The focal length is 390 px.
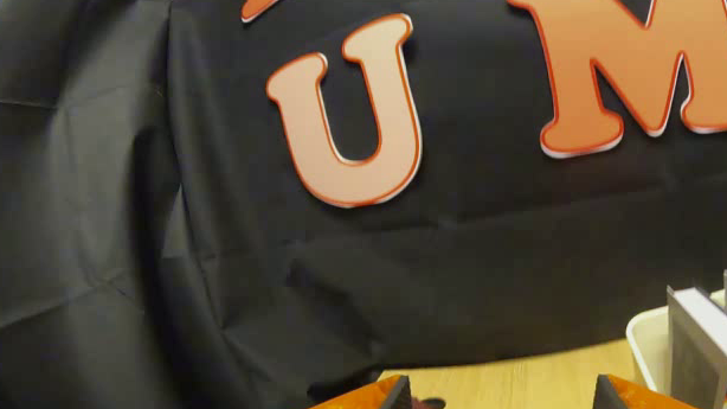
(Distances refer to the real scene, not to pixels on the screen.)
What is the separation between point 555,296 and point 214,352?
0.66 m

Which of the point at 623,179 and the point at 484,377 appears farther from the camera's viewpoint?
the point at 484,377

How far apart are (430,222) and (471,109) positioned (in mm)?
206

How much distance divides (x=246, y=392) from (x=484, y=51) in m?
0.80

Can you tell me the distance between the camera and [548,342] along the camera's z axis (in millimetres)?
577

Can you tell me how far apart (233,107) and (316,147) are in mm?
229

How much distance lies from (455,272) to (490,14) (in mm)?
457

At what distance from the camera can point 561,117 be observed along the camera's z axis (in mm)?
445

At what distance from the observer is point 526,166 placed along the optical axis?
0.49m

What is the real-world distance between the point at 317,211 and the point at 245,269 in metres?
0.21

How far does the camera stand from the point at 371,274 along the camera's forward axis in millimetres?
669

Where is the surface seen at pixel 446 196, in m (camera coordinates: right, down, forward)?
(0.124, -0.014, 0.554)

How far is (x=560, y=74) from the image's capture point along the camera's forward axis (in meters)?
0.43

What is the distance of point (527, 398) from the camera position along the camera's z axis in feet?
1.64

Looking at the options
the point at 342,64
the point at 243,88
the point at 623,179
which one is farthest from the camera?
the point at 243,88

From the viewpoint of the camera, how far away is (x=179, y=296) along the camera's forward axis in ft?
2.20

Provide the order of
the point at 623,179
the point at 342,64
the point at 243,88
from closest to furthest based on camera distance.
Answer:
the point at 623,179 → the point at 342,64 → the point at 243,88

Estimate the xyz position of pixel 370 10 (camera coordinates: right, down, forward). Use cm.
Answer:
(-1.4, -34.5, 53.3)

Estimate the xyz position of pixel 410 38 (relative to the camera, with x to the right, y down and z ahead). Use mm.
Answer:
(53, -277, 511)

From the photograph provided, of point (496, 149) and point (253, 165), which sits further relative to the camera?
point (253, 165)

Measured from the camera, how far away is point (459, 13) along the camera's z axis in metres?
0.47

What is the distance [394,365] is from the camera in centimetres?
73.7

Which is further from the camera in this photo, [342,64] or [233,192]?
[233,192]
